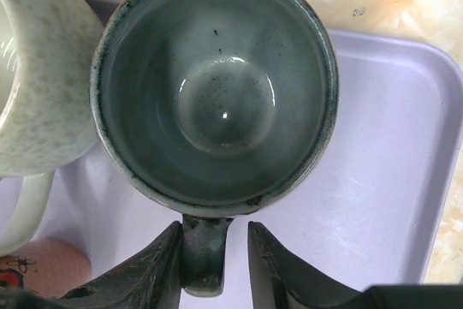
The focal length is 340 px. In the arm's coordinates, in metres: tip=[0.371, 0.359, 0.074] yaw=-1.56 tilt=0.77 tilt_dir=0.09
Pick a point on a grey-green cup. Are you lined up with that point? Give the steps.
Grey-green cup: at (215, 74)
Where the gripper would land if it went straight down: (217, 228)
Offset right in the image: about 0.000 m
Offset up in the image: about 0.064 m
Image right, in the arm's axes = (cos(yaw), sin(yaw)) = (cos(-1.56), sin(-1.56)) = (0.011, -1.000)
Image up, in the arm's axes = (-sin(yaw), cos(yaw)) = (1.000, 0.011)
Move = offset right * image right + offset up * image up = 0.000 * (0.011, -1.000) + 0.064 * (1.000, 0.011) = (0.064, 0.001) m
Goal = tip + move = (0.371, 0.359) + (0.064, 0.001) = (0.435, 0.360) m
Distance to move = sqrt(0.064^2 + 0.001^2) = 0.064 m
Lined up (within 0.02 m)? 0.064 >= 0.02, so no
